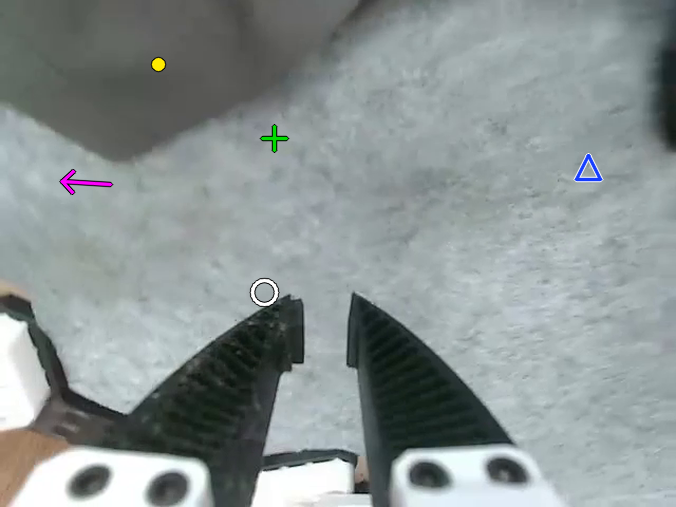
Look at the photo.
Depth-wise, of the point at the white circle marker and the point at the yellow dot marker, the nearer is the point at the yellow dot marker.
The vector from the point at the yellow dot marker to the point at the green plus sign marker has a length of 1.5in.
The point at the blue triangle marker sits 5.8in from the camera.
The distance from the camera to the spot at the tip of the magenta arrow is 6.3in.
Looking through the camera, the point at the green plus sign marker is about 5.8in away.
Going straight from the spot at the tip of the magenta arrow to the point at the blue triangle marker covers 6.6in.
